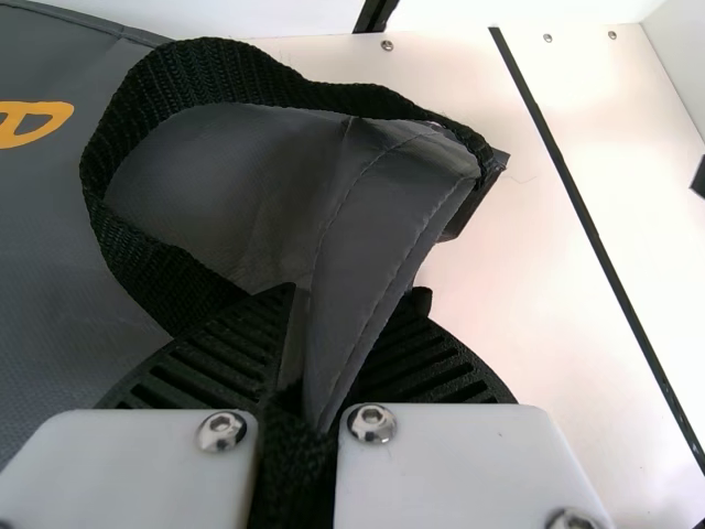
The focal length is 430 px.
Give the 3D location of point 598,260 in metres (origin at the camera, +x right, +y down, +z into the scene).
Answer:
(0.270, 0.003, 0.467)

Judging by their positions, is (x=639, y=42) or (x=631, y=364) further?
(x=639, y=42)

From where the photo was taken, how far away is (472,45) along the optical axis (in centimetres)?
50.4

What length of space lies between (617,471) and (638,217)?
0.290m

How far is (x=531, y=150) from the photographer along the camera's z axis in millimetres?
485

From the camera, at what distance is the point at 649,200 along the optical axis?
1.732 ft

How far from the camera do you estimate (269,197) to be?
0.928ft

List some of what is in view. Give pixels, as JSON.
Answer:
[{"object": "bag", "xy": [386, 237]}]

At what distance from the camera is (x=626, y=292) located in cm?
46.6

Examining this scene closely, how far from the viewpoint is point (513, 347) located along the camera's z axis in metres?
0.400

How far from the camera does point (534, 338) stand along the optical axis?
1.345 ft

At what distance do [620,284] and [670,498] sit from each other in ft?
0.675

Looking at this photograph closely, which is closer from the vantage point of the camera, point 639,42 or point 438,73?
point 438,73

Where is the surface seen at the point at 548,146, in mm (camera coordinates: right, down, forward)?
(228, -130, 497)

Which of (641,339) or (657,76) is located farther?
(657,76)

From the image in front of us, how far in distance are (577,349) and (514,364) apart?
0.251ft

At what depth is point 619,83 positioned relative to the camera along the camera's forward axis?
582mm

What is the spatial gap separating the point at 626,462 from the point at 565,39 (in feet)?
1.689
